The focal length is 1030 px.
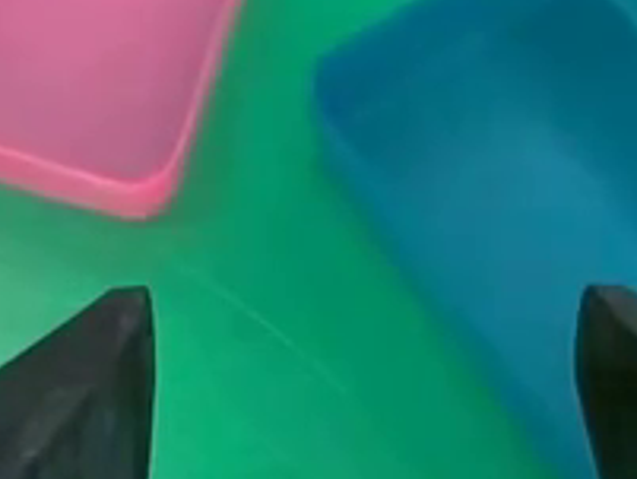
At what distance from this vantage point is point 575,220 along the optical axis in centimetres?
45.9

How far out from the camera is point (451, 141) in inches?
18.31

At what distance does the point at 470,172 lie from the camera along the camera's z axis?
462 mm

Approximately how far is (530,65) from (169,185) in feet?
0.62

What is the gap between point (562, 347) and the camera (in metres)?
0.44

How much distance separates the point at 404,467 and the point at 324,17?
0.21 metres

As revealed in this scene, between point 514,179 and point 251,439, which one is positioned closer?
point 251,439

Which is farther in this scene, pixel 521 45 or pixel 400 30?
pixel 521 45

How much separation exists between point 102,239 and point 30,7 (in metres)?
0.12

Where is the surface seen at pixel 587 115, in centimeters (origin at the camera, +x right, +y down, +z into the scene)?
(12.3, -5.7, 47.4)

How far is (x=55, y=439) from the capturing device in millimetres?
72

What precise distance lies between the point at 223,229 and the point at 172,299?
3.7 centimetres

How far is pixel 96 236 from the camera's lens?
0.44 metres

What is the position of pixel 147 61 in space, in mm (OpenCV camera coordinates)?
(-78, -81, 464)

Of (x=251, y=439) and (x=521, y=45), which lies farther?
(x=521, y=45)

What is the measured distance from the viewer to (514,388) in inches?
16.29

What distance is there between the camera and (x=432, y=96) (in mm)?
470

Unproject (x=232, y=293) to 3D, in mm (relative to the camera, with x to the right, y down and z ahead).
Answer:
(-36, 22, 438)

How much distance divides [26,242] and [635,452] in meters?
0.37

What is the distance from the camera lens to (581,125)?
47.3 cm

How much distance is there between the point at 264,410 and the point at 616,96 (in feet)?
0.71
